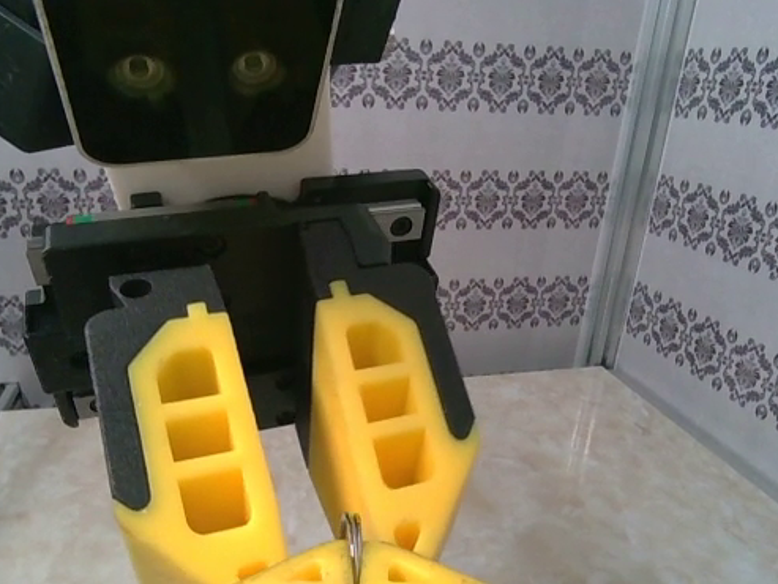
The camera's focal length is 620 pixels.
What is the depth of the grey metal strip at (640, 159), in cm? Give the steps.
Real size ≈ 4.7 cm
Endpoints: (619, 154), (659, 164)
Apparent size = √((659 − 619)² + (164 − 154)²) = 41 px
Depth = focal length × real size / apparent size = 620 × 4.7 / 41 = 71.1 cm
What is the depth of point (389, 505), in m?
0.11
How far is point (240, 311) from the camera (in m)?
0.15
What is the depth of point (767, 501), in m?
0.55
